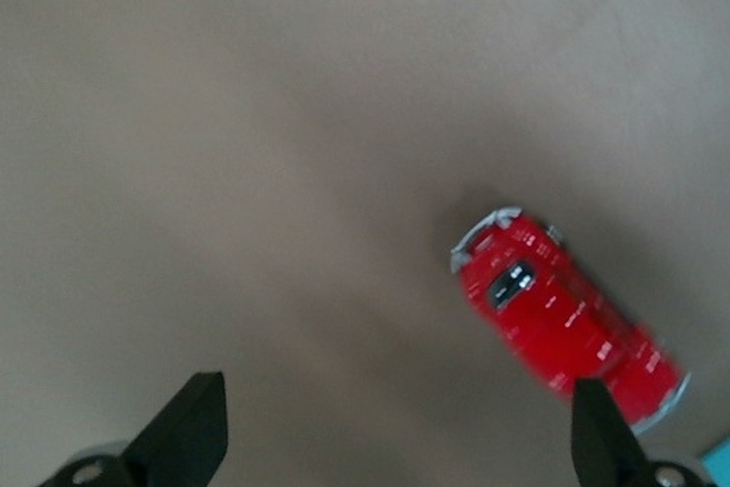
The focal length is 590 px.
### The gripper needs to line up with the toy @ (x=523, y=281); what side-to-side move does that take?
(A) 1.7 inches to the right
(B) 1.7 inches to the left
(A) 1.7 inches to the right

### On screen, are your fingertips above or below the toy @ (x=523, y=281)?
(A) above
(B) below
(B) below

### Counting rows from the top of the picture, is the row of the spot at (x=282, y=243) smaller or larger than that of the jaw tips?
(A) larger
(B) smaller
(B) smaller

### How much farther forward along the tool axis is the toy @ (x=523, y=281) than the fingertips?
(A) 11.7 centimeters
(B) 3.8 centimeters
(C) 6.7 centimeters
(C) 6.7 centimeters

